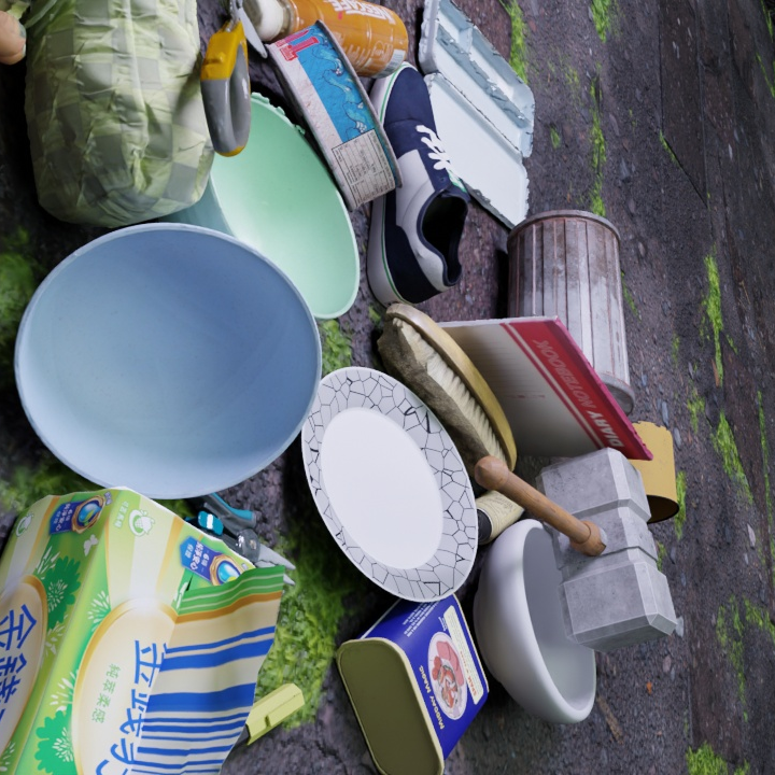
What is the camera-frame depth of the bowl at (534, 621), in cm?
86.3
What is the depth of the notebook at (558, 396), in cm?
89.0
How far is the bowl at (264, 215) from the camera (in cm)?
63.0
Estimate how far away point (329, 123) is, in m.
0.698
